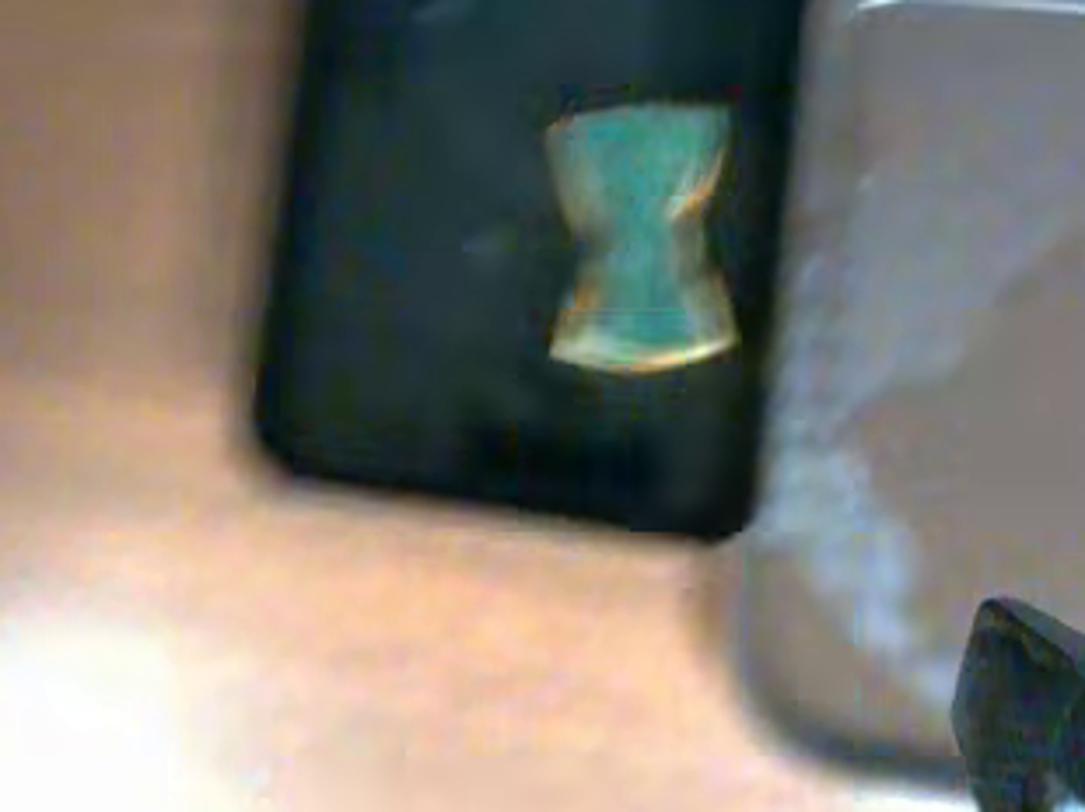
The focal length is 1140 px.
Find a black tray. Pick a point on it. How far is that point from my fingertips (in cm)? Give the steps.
Where the fingertips would meet: pixel (399, 670), depth ≈ 9.5 cm
Black tray: pixel (442, 162), depth ≈ 44.6 cm
Ahead = object depth - fingertip depth = 44.6 - 9.5 = 35.1 cm
Right of the fingertips ≈ 1.3 cm
Down from the fingertips ≈ -7.5 cm
Straight-line distance = sqrt(ahead^2 + right^2 + down^2) = sqrt(35.1^2 + 1.3^2 + (-7.5)^2) = 35.9 cm
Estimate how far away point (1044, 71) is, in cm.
41.6
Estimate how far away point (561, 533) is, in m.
0.427
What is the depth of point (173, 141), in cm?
46.5
